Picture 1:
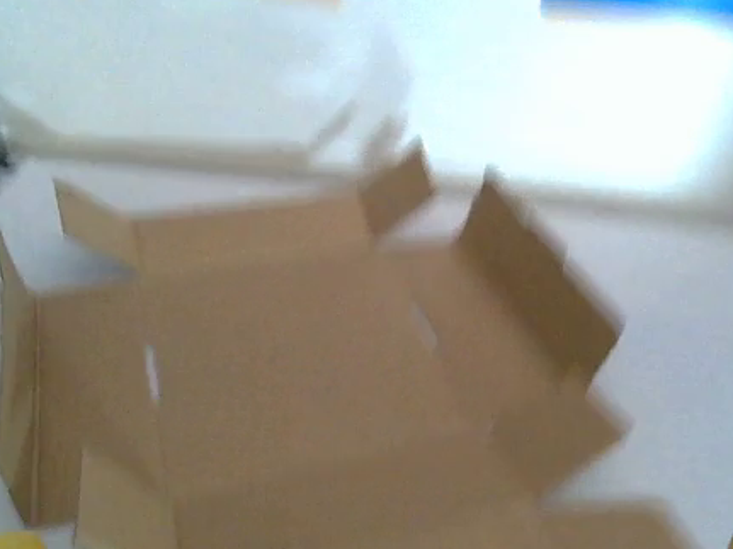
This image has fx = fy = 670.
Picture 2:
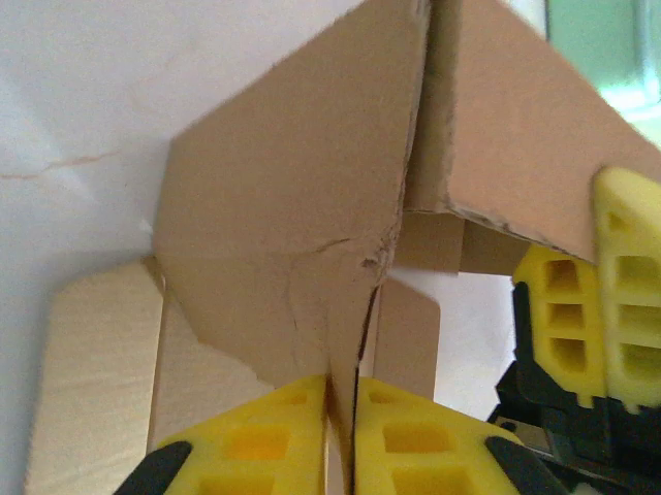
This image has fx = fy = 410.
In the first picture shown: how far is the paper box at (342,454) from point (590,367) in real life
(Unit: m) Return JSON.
{"result_m": 0.131}
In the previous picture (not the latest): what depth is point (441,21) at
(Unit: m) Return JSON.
{"result_m": 0.449}
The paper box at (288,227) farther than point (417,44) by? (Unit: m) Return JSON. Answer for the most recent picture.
{"result_m": 0.029}
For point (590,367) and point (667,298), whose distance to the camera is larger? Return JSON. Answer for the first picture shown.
{"result": "point (667,298)"}
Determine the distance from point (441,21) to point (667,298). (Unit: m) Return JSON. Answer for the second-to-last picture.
{"result_m": 0.231}
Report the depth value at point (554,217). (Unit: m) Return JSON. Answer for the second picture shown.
{"result_m": 0.095}
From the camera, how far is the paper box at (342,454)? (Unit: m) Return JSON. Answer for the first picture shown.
{"result_m": 0.301}
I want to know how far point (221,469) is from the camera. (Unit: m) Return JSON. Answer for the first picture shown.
{"result_m": 0.289}
